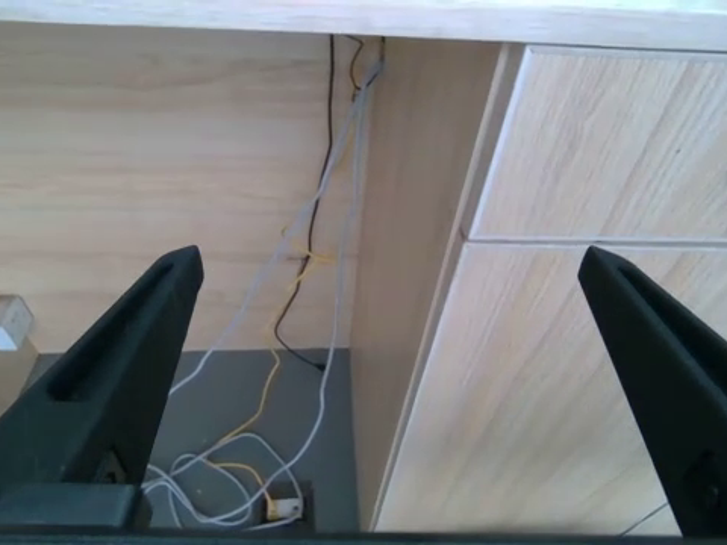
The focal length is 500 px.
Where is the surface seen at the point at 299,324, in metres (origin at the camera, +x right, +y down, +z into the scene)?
(-0.139, 0.119, 1.076)

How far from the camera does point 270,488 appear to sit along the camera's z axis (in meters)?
0.940

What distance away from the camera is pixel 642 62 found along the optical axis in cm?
25.9

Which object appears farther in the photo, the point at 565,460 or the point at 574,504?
the point at 574,504

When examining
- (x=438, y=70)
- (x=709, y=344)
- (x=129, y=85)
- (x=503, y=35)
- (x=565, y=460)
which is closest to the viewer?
(x=709, y=344)

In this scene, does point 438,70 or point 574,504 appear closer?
point 438,70

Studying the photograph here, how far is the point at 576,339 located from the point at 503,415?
12.7cm

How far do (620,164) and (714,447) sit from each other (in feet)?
0.874

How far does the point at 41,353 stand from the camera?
3.553 feet

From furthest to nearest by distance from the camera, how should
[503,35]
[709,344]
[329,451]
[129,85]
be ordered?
[329,451] → [129,85] → [503,35] → [709,344]

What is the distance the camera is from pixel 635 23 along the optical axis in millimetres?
243

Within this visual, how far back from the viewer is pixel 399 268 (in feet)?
1.759

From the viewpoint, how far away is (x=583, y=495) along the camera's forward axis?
0.666 m

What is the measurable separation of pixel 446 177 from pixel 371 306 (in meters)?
0.404

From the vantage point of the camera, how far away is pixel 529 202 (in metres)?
0.329

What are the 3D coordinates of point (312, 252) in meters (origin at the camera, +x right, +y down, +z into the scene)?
(-0.093, -0.034, 0.922)

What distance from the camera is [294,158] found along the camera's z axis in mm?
773

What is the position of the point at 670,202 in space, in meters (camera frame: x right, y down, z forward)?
(0.208, -0.047, 0.337)

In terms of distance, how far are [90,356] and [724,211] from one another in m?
0.403

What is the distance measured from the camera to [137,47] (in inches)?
25.41

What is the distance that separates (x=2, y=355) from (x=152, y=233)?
1.333ft

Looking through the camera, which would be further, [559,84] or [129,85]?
[129,85]

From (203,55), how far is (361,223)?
0.357 metres
